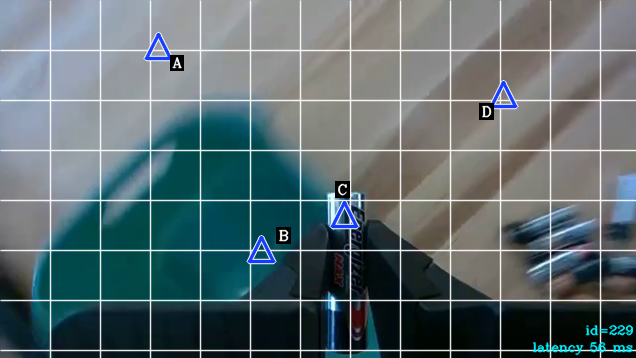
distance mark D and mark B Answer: It comes to 21.0 centimeters.
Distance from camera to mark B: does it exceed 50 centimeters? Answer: No
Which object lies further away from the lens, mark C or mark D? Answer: Mark D is further.
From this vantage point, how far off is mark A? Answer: Roughly 23.0 centimeters.
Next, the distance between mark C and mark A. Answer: Looks like 21.2 centimeters.
